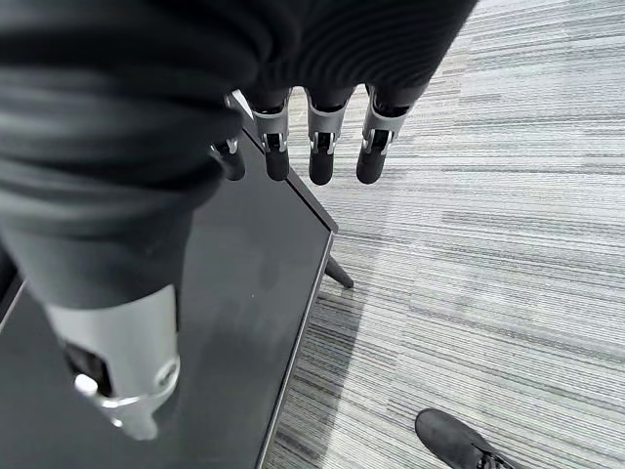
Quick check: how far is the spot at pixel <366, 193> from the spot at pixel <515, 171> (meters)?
0.297 m
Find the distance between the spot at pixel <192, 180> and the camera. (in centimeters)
7.0 cm
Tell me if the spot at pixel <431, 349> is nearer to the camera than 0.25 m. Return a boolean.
false
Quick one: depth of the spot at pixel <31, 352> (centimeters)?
18.3 cm
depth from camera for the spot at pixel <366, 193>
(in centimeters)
75.1 cm
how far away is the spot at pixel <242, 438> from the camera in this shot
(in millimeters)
365 mm
